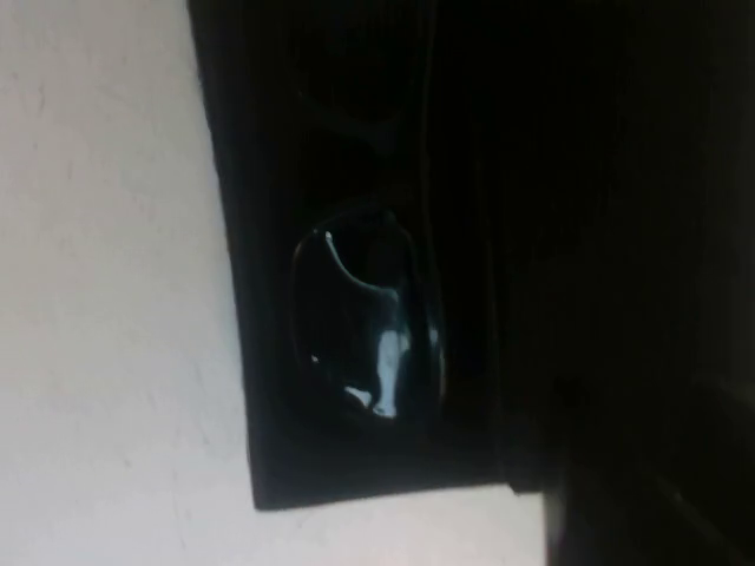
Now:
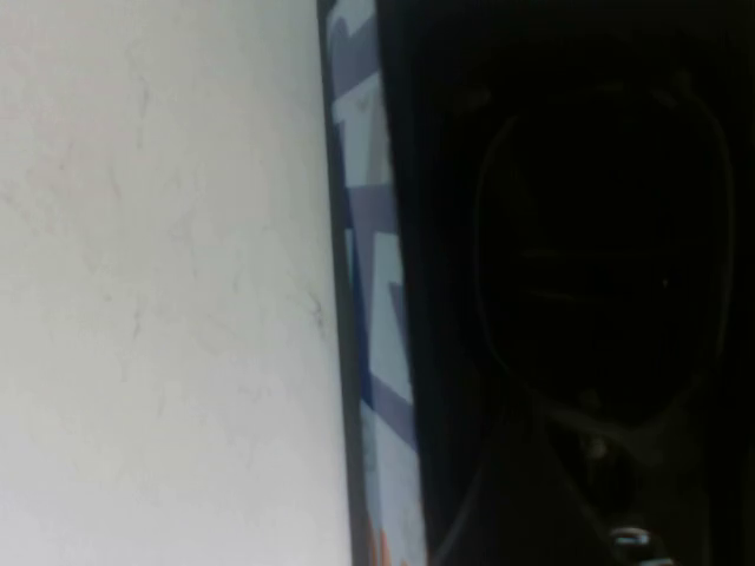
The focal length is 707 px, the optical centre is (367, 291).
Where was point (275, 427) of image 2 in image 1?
[159, 174]
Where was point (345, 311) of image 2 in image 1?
[207, 70]
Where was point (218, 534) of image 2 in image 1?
[119, 268]
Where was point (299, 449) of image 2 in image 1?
[180, 193]
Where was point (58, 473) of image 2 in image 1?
out of view
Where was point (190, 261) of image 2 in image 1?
[73, 31]
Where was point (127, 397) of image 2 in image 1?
[30, 154]
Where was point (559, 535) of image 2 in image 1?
on the gripper
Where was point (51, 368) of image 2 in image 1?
out of view
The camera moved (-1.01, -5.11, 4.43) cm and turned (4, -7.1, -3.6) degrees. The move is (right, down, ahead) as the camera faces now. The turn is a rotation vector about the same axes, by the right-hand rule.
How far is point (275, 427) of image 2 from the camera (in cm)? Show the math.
In image 1: (159, 174)
Lens distortion: small
Corrected for the turn = (159, 174) rotated by (-4, 7.1, 3.6) degrees = (259, 217)
Disparity in y = 217 - 427 = -210 px
Pixels from centre = 217 - 291 = -74 px
Depth = (focal length * move down - pixels from centre * move ahead) / disparity = (707 * (-5.11) - (-74) * 4.43) / (-210) = (-3612.77 - (-327.82)) / (-210) = -3284.95 / (-210) = 15.6 cm
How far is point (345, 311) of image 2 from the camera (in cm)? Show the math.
In image 1: (207, 70)
Lens distortion: small
Corrected for the turn = (207, 70) rotated by (-4, 7.1, 3.6) degrees = (311, 120)
Disparity in y = 120 - 311 = -191 px
Pixels from centre = 120 - 291 = -171 px
Depth = (focal length * move down - pixels from centre * move ahead) / disparity = (707 * (-5.11) - (-171) * 4.43) / (-191) = (-3612.77 - (-757.53)) / (-191) = -2855.24 / (-191) = 14.9 cm
